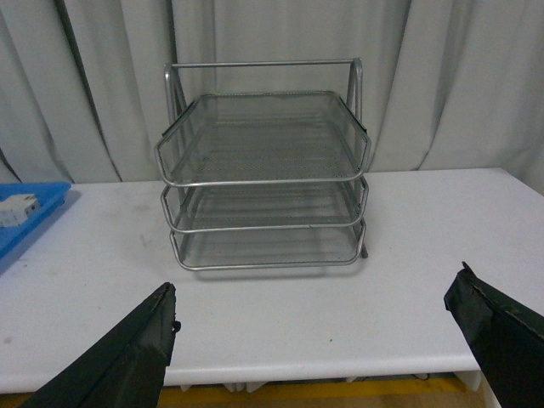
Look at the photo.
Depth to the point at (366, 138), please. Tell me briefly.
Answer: Close to 40.1 centimetres.
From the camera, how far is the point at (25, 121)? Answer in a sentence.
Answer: It's about 66.2 centimetres away.
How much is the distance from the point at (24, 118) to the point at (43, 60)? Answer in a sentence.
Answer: I'd say 13.3 centimetres.
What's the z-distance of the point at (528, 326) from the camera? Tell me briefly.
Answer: Roughly 7.3 centimetres.
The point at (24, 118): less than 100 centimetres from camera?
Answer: yes
